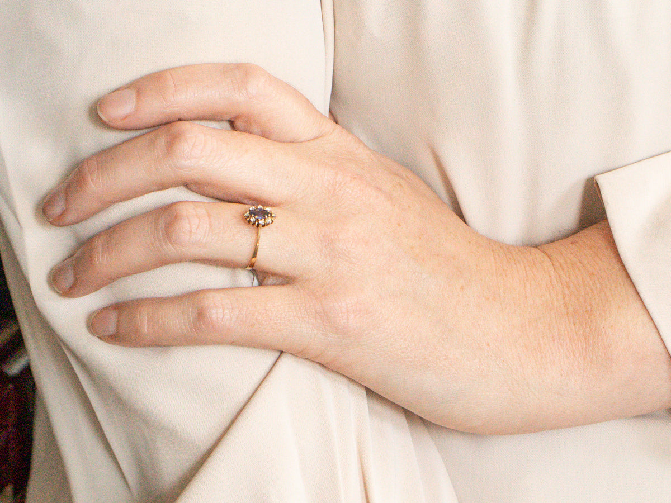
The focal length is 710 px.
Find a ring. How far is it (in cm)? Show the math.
Location: (258, 222)
Endpoints: (251, 269), (260, 204)
Size in the image = sqrt((260 - 251)**2 + (269 - 204)**2) = 66 px
True size ~ 1.8 cm
Distance from the camera = focal length * true size / size in the image = 710 * 1.8 / 66 = 19.4 cm
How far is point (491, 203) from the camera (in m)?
0.242
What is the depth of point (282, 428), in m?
0.204
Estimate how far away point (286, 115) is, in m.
0.209
